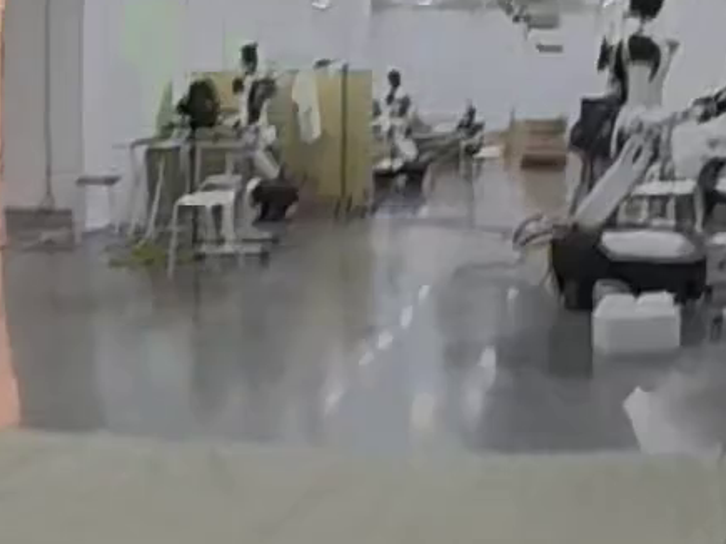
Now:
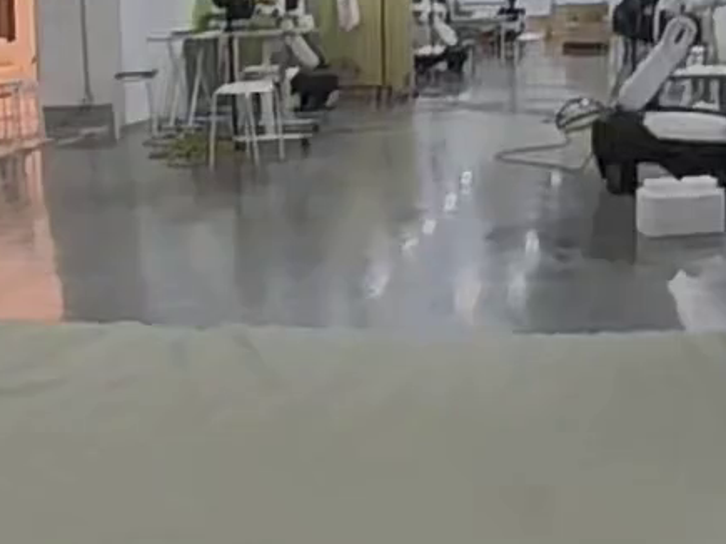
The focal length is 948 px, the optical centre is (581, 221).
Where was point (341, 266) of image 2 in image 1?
[298, 379]
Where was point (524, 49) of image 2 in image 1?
[483, 164]
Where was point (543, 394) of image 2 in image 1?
[504, 510]
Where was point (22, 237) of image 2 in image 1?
out of view
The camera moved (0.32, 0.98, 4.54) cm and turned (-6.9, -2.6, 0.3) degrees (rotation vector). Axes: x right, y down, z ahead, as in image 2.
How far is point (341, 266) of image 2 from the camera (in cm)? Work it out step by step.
Same point in image 1: (298, 379)
Lens distortion: too large to triangulate
Depth by eye ~ 330.2 cm
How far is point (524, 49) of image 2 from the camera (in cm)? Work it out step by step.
Same point in image 1: (483, 164)
Lens distortion: small
With the camera's turn undone = (483, 164) rotated by (6.9, 2.6, -0.3) degrees = (525, 49)
Disparity in x = 525 - 524 = 1 px, too small to triangulate
Depth by eye ~ 714.2 cm
